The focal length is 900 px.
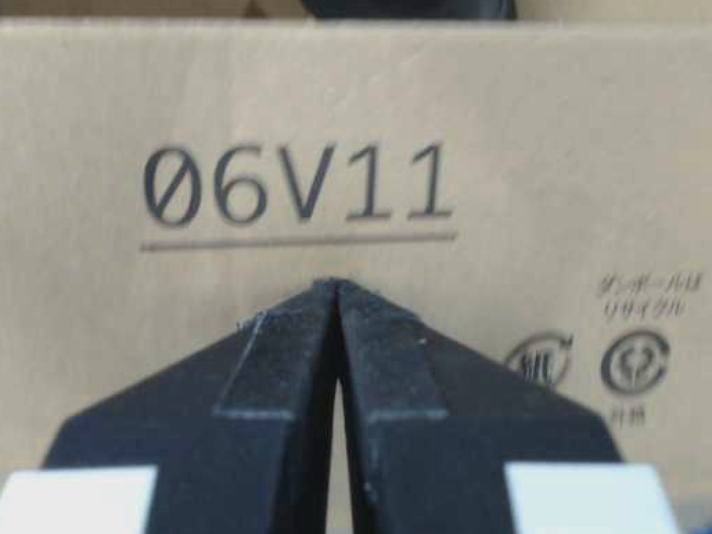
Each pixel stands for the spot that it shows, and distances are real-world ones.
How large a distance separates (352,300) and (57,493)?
7.0cm

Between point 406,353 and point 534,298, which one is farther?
point 534,298

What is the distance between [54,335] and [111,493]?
0.08m

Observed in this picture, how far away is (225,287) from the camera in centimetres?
15.8

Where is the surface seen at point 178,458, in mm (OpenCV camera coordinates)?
(-17, 19, 87)

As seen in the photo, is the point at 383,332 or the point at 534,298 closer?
the point at 383,332

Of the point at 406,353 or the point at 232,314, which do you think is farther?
the point at 232,314

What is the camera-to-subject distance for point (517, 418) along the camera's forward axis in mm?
94

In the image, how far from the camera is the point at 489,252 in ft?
0.54

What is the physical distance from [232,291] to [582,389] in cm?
7.3

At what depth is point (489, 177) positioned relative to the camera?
0.16m

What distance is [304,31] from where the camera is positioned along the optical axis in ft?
0.47

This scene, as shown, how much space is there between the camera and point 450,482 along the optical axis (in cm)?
8.2

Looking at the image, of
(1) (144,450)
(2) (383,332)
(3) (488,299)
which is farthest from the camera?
(3) (488,299)

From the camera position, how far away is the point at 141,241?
0.15 m

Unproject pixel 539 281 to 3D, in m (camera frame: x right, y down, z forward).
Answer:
(0.034, 0.003, 0.168)

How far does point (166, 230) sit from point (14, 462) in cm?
5.3

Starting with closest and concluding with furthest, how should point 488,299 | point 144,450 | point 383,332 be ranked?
point 144,450
point 383,332
point 488,299

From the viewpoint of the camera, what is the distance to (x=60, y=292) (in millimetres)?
153

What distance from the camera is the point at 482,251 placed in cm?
16.4

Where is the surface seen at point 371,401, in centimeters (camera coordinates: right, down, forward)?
(0.2, 1.4, 9.3)

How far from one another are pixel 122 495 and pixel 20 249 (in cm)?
8.1
